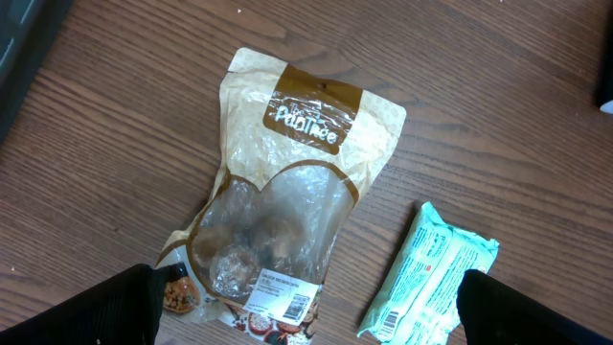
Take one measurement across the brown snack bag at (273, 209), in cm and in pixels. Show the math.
Actual span ≈ 20.8 cm
Edges: (232, 325), (321, 80)
Span in pixels = √((321 - 232)² + (325 - 80)²) = 261 px
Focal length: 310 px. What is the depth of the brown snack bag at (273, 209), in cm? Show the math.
Distance = focal length × actual span / span in pixels = 310 × 20.8 / 261 = 24.7 cm
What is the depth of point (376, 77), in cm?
27.7
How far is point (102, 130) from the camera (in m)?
0.259
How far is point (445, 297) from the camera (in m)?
0.260
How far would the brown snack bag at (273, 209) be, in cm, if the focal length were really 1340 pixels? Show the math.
Distance = focal length × actual span / span in pixels = 1340 × 20.8 / 261 = 106.8 cm
